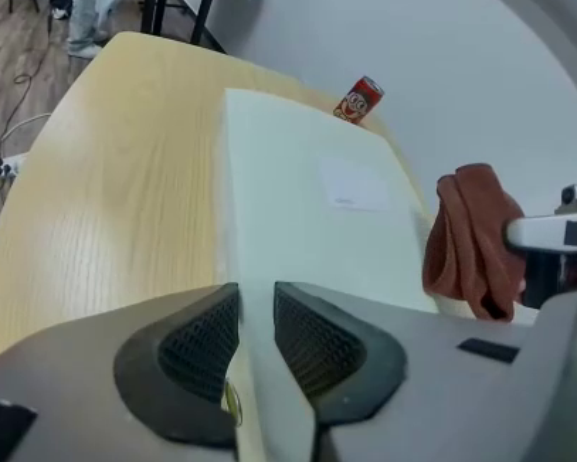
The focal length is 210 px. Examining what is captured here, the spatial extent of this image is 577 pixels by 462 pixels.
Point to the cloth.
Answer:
[478, 238]

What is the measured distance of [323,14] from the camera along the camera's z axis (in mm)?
763

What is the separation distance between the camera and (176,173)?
170 mm

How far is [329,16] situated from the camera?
2.467 ft

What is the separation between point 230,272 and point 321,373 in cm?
7.0

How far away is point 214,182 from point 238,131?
2.32 inches

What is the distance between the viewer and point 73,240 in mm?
110

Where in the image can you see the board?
(309, 199)

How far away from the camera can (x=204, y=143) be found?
0.644ft

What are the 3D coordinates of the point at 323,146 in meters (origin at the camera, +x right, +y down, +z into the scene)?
(0.035, -0.079, 0.193)

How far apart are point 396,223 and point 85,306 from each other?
25.4cm

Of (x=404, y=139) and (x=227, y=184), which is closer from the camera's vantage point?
(x=227, y=184)

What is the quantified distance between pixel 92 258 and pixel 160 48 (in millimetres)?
314

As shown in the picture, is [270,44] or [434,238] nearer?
[434,238]

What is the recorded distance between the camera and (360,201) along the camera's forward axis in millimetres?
191

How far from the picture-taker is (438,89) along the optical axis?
2.170ft

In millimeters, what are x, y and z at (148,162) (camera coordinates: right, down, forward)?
(-125, -57, 158)

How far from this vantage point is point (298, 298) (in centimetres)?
9.7

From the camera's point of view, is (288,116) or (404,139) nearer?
(288,116)
